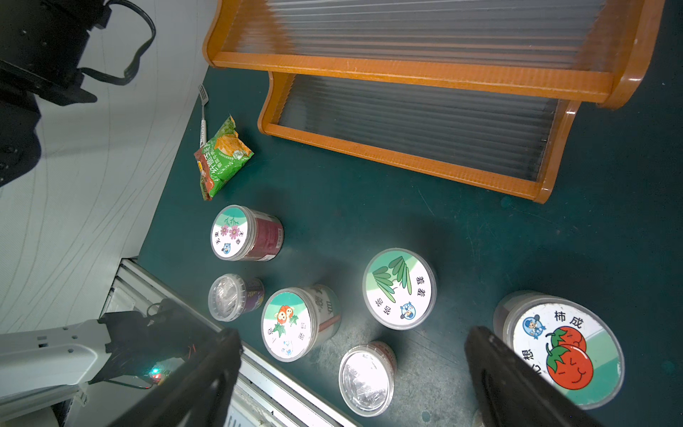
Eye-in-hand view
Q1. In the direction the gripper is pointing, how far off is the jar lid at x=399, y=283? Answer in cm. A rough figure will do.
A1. 15 cm.

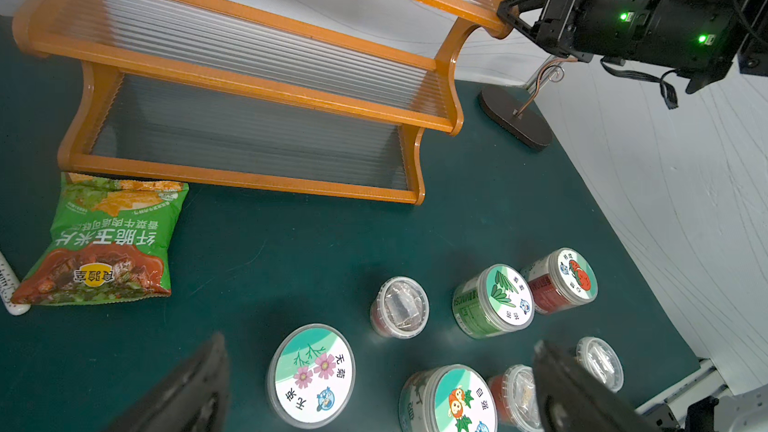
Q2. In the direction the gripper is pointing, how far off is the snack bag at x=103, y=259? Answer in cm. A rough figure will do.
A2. 19 cm.

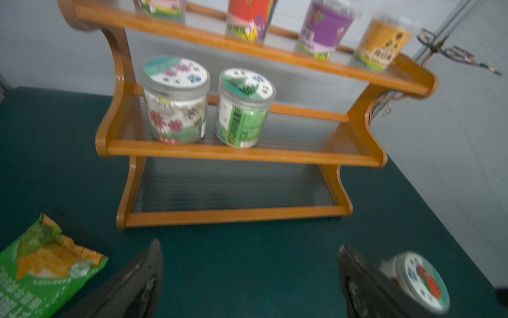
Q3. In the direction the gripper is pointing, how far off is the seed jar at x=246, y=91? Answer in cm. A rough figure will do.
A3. 19 cm.

